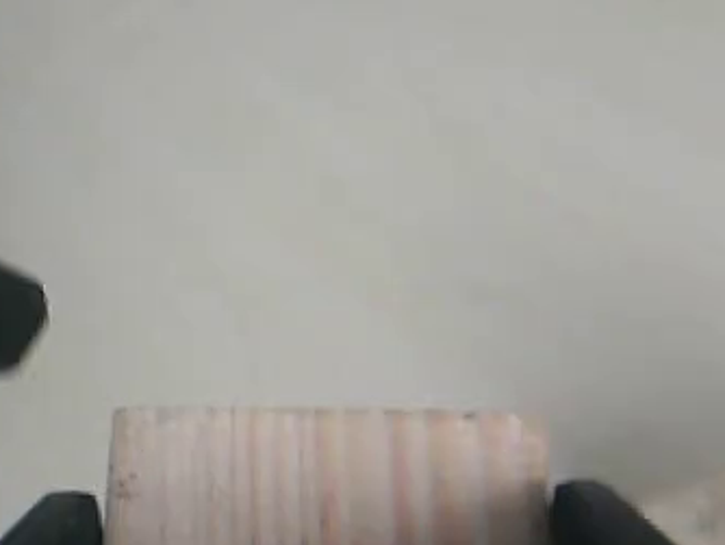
> Guess how far the surface at (276, 428) is from the lens. No need to be exact. Answer in a sentence.
The camera depth at the surface at (276, 428) is 11 cm.
> Say which is nearer to the lens: the surface at (24, 192) or the surface at (276, 530). Answer in a sentence.
Looking at the surface at (24, 192) and the surface at (276, 530), what sits nearer the lens is the surface at (276, 530).
> I'm wondering how far the surface at (24, 192) is from the surface at (276, 428). No need to be exact. Answer in a sentence.
Between the surface at (276, 428) and the surface at (24, 192), the distance is 55 cm.
> Estimate the camera's range to the surface at (517, 326). No need to be exact. Answer in a sentence.
The surface at (517, 326) lies at roughly 45 cm from the camera.
> depth from camera for the surface at (374, 498)
No need to be exact. Answer in a sentence.
From the lens, the surface at (374, 498) is about 11 cm away.
> Depth reading at the surface at (409, 400)? No need to be exact. Answer in a sentence.
The surface at (409, 400) lies at roughly 45 cm from the camera.
> Compute the norm of the vector from the surface at (374, 498) to the surface at (276, 530). No need to be exact. Reply in plain English.
Straight-line distance, the surface at (374, 498) to the surface at (276, 530): 1 cm.
> Tell me the distance from the viewpoint to the surface at (357, 341). No need to be exact. Answer in a sentence.
The depth of the surface at (357, 341) is 48 cm.
